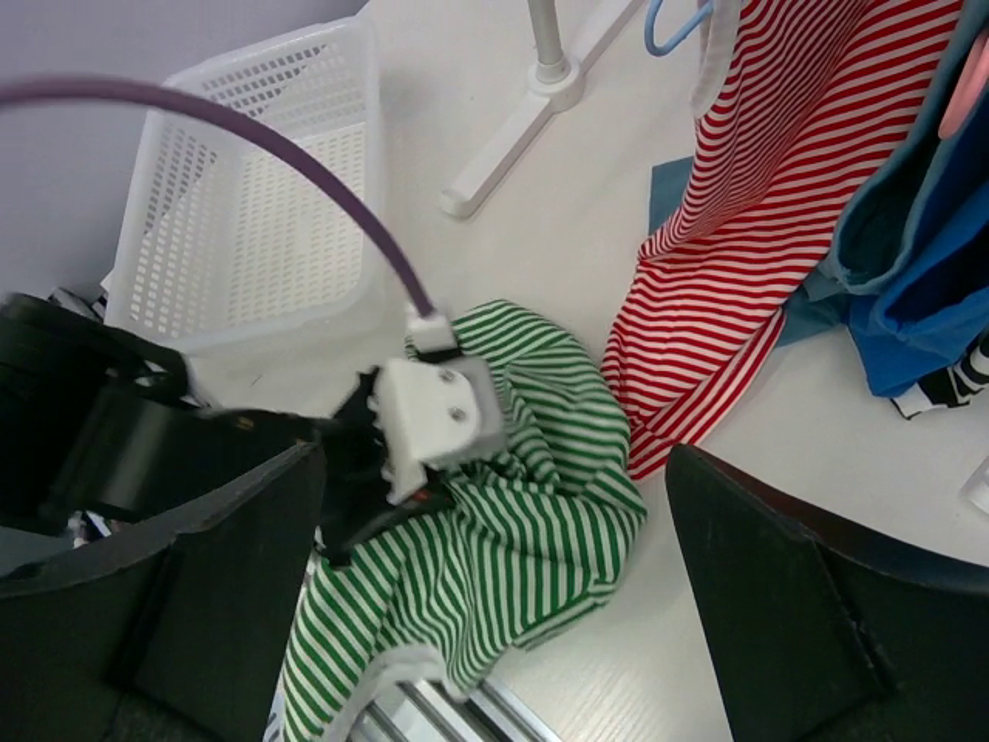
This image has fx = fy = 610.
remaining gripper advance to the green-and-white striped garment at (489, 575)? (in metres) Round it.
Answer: 0.08 m.
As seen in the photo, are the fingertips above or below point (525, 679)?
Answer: Above.
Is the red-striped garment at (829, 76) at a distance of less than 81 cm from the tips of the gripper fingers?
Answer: Yes.
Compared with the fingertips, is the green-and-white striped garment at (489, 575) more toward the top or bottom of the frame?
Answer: Bottom.
